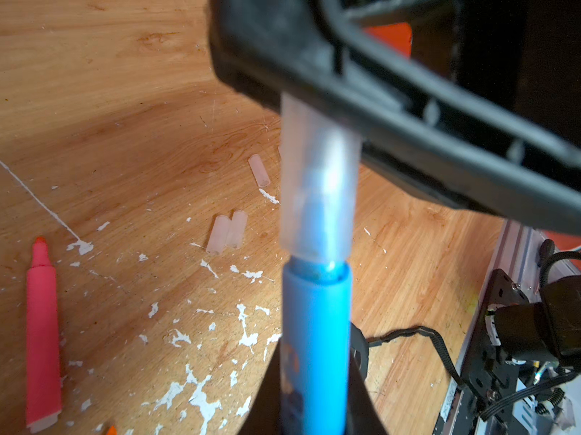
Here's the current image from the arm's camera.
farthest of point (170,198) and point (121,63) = point (121,63)
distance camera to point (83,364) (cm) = 19
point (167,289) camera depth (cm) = 23
